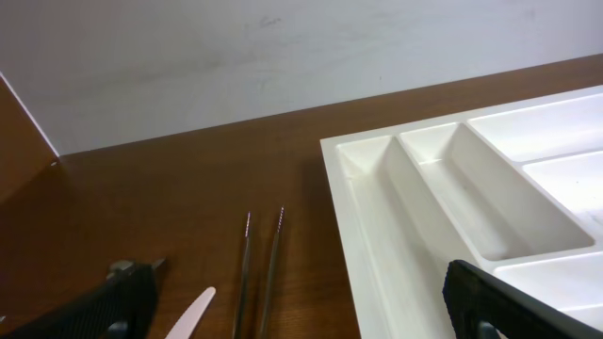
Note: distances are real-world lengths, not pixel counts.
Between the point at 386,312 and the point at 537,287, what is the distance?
0.352ft

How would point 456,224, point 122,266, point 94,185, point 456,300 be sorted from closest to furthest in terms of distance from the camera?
point 456,300, point 456,224, point 122,266, point 94,185

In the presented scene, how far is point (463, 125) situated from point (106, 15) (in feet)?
1.939

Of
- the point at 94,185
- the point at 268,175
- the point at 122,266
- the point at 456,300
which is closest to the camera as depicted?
the point at 456,300

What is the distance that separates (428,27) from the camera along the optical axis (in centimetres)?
53.9

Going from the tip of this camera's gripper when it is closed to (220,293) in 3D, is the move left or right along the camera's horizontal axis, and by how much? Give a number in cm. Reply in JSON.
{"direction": "left", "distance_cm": 7.7}

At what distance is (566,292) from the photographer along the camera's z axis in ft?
0.704

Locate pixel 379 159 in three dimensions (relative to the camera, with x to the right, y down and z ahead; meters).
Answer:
(0.097, -0.013, 0.385)

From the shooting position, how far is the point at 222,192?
16.90 inches

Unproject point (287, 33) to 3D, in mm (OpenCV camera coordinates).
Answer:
(-25, -243, 541)

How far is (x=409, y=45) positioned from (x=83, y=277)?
60.3 centimetres

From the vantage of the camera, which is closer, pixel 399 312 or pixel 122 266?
pixel 399 312

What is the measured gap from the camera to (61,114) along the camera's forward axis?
613mm

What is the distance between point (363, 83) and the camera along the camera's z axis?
592 millimetres

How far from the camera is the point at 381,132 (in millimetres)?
384

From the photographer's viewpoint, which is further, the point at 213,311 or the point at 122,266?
the point at 122,266

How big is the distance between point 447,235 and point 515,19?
19.70 inches

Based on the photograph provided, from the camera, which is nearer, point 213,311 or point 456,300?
point 456,300

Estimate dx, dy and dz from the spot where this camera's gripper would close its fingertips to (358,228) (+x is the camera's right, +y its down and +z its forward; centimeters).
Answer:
(4.8, 1.5, 16.2)

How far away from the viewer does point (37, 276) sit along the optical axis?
1.176ft

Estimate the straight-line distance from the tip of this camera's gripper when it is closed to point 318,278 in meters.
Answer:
0.200

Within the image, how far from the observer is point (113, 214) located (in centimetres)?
43.7

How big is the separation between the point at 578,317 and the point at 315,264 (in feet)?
0.662

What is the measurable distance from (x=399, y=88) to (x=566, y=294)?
1.499 feet

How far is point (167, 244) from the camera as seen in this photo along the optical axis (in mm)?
362

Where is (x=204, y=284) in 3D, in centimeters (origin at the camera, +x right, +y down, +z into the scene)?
(-9.6, 11.4, 30.2)

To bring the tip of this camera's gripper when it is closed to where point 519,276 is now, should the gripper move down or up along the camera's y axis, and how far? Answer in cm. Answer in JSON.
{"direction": "down", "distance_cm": 3.9}
